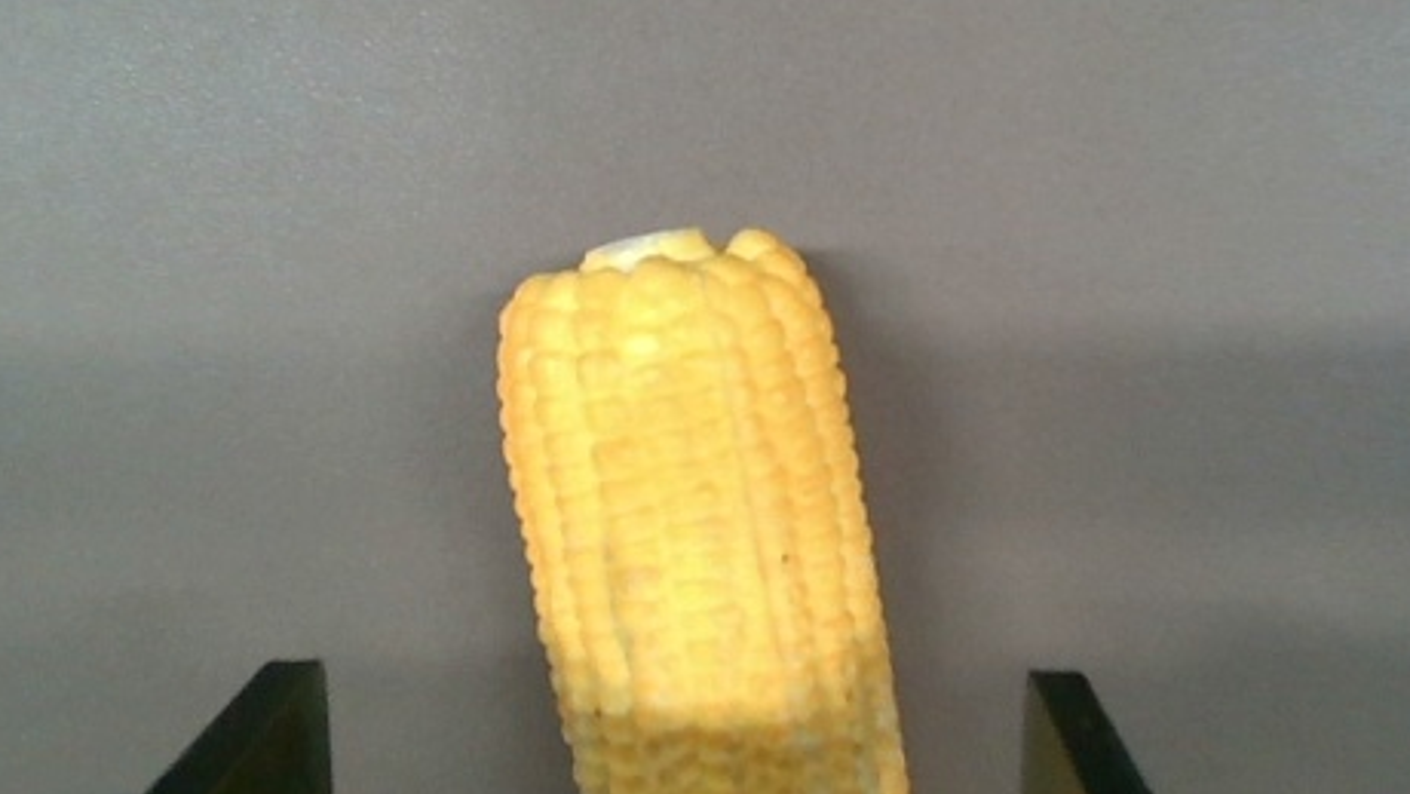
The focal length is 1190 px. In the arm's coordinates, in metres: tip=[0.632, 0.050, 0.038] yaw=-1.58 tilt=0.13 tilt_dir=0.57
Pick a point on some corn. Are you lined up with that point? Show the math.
Corn: pixel (672, 384)
Spot straight below the gripper: (686, 697)
Offset right in the picture ≈ 0.000 m
Offset up in the picture ≈ 0.044 m
Picture right, in the arm's axes = (cos(yaw), sin(yaw)) = (cos(-1.58), sin(-1.58)) = (-0.009, -1.000)
Picture up, in the arm's axes = (-sin(yaw), cos(yaw)) = (1.000, -0.009)
Move = offset right × picture right + offset up × picture up = 0.000 × (-0.009, -1.000) + 0.044 × (1.000, -0.009) = (0.044, 0.000) m
Target = tip + move = (0.632, 0.050) + (0.044, 0.000) = (0.676, 0.050) m
Length of the move = √(0.044² + 0.000²) = 0.044 m
Lined up (within 0.02 m)? 0.044 ≥ 0.02, so no
